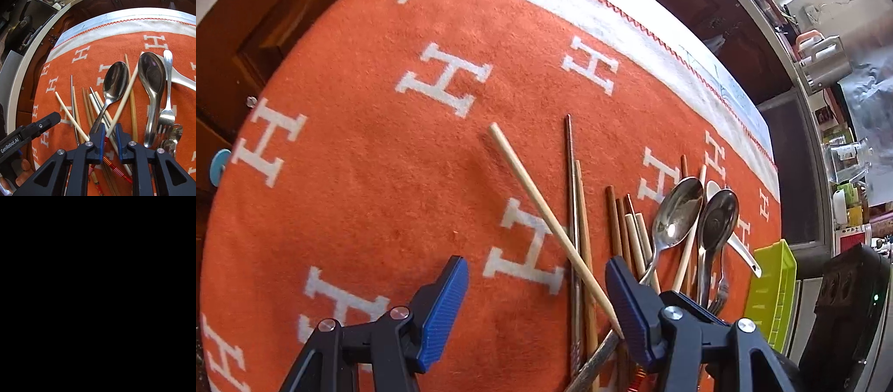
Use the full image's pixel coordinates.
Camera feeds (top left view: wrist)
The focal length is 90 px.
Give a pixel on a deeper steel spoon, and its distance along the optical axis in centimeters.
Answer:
(152, 75), 9.9 centimeters

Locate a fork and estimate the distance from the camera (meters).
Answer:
[168, 93], 0.087 meters

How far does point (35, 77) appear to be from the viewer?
34.4 centimetres

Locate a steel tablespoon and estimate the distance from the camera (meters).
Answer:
(115, 81), 0.124 meters

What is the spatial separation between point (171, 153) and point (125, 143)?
5.8 cm

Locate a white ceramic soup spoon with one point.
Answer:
(188, 85)

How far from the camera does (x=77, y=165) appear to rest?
0.052 meters

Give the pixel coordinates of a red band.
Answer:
(106, 142)

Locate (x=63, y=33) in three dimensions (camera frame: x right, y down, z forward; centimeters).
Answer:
(-17.4, -30.4, 33.8)

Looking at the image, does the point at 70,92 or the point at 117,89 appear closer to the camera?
the point at 117,89

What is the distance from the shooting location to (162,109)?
9.0 cm

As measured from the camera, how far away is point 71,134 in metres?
0.142

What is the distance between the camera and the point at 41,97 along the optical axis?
0.224m

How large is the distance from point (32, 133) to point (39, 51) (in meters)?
0.408

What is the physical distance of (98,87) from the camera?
0.462ft

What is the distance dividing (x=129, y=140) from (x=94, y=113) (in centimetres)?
6.7

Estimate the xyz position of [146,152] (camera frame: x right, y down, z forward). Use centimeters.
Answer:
(4.1, 4.8, 6.3)

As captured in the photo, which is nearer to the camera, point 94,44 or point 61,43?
point 94,44

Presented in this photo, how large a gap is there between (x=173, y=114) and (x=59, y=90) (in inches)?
7.95

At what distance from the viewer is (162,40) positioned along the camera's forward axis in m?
0.110

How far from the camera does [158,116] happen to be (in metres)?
0.087

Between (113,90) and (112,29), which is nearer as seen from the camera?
(113,90)
